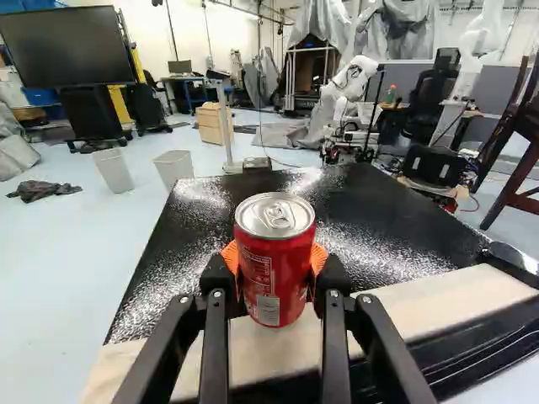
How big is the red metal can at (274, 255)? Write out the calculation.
Physical span ~ 11.3 cm
Edges: (274, 192), (274, 326)
Apparent span = 326 - 192 = 134 px
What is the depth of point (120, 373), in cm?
16.0
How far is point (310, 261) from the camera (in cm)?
14.7
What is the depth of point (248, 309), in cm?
17.2
